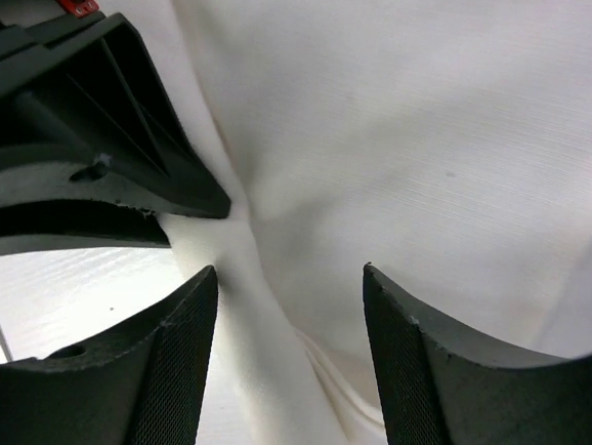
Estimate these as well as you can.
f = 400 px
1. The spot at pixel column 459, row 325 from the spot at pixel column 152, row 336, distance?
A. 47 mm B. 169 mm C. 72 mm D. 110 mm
C
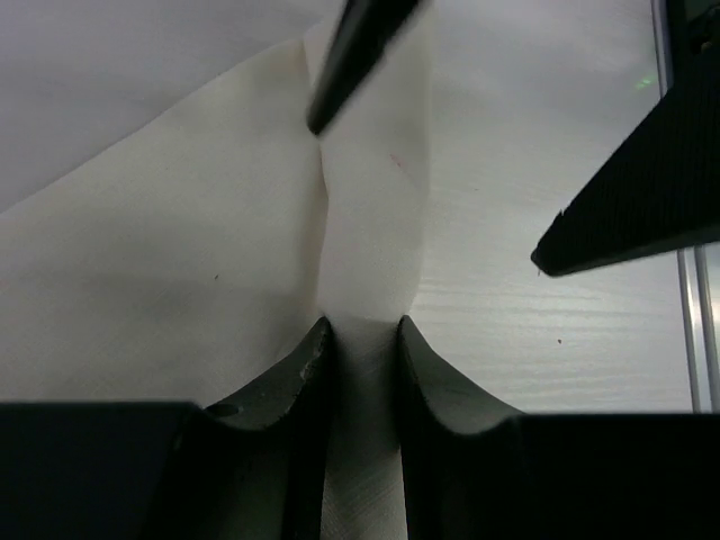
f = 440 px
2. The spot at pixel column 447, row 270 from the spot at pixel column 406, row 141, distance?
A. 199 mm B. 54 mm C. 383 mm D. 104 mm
B
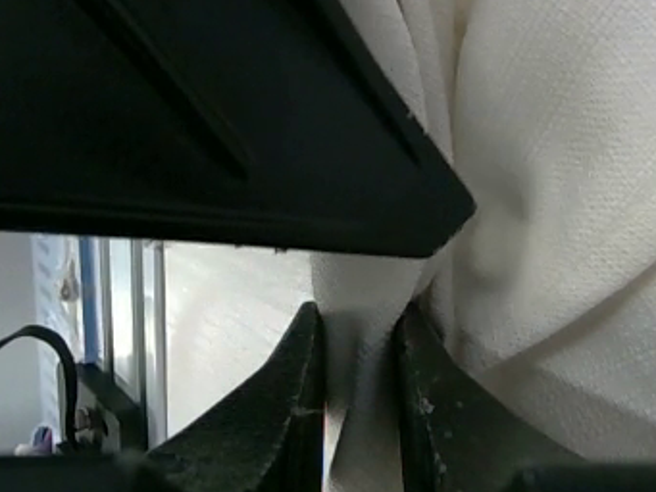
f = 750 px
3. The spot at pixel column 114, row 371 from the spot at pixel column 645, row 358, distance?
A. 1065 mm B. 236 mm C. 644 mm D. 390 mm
B
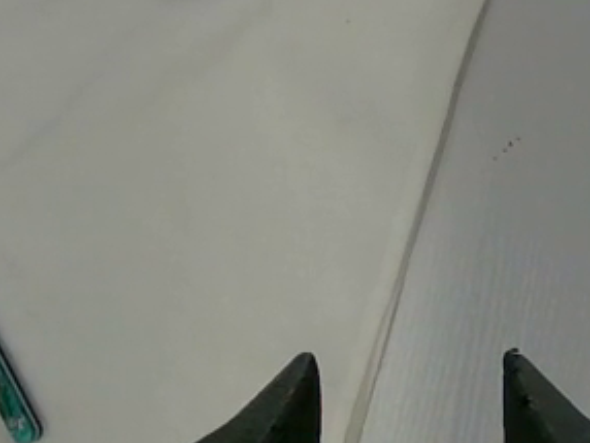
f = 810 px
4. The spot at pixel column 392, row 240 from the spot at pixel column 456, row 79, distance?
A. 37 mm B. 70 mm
B
